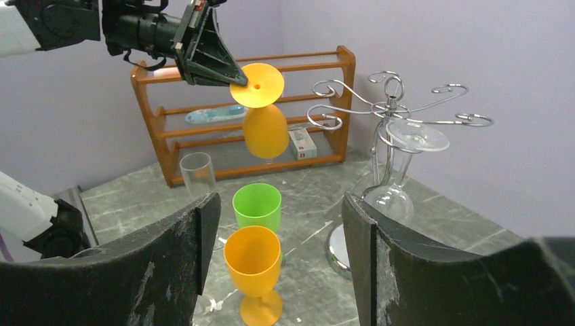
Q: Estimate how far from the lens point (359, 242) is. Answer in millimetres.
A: 110
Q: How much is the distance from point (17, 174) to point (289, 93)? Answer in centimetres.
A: 80.2
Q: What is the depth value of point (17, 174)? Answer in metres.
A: 0.688
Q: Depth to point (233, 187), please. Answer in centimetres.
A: 77.4
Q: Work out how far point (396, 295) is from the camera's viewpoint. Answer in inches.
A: 2.8
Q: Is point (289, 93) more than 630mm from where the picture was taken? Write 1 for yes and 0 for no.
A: 1
